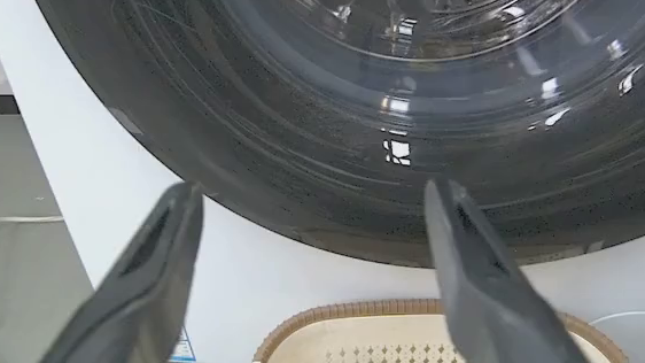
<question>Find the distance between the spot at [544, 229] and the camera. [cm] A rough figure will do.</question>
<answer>38</answer>
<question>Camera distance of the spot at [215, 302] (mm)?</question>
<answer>529</answer>
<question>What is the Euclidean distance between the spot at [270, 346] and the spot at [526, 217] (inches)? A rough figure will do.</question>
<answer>9</answer>
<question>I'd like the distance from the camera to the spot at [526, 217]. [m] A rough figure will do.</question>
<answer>0.37</answer>
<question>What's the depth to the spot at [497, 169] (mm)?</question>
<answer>368</answer>
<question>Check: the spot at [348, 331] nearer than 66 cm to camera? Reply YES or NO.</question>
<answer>YES</answer>
